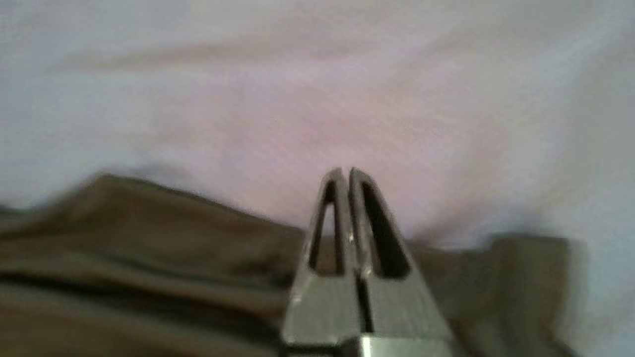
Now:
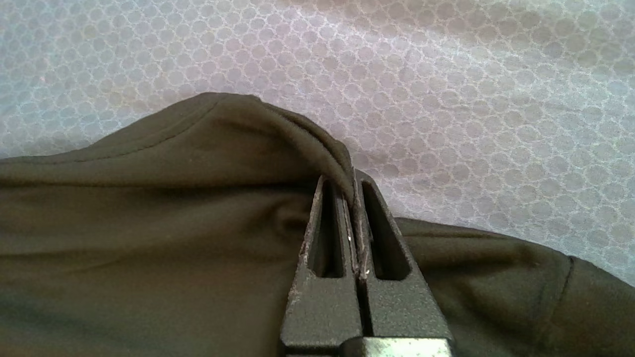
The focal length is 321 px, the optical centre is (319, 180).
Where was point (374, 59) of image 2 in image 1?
[150, 90]
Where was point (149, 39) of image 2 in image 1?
[43, 111]
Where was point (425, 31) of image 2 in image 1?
[170, 69]
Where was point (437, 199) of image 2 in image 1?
[191, 149]
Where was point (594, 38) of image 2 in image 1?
[241, 50]
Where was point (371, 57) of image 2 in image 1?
[149, 89]
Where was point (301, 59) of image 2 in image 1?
[118, 100]
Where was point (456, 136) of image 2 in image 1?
[193, 116]
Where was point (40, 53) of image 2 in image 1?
out of view
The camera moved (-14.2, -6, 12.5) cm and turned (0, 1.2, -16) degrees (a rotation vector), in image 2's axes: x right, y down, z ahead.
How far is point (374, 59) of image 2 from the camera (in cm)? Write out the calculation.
In image 1: (150, 90)
Lens distortion: small
With the camera's turn undone = (150, 90) rotated by (0, -1.2, 16) degrees = (173, 45)
Parallax in x = 173 - 374 = -201 px
Pixels from centre = 173 - 319 = -146 px
Depth = (focal length × move right - pixels from centre × move ahead) / parallax = (321 × (-14.2) - (-146) × 12.5) / (-201) = (-4558.2 - (-1825)) / (-201) = -2733.2 / (-201) = 13.6 cm
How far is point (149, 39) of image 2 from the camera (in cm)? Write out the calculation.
In image 1: (43, 111)
Lens distortion: small
With the camera's turn undone = (43, 111) rotated by (0, -1.2, 16) degrees = (62, 34)
Parallax in x = 62 - 149 = -87 px
Pixels from centre = 62 - 319 = -257 px
Depth = (focal length × move right - pixels from centre × move ahead) / parallax = (321 × (-14.2) - (-257) × 12.5) / (-87) = (-4558.2 - (-3212.5)) / (-87) = -1345.7 / (-87) = 15.5 cm
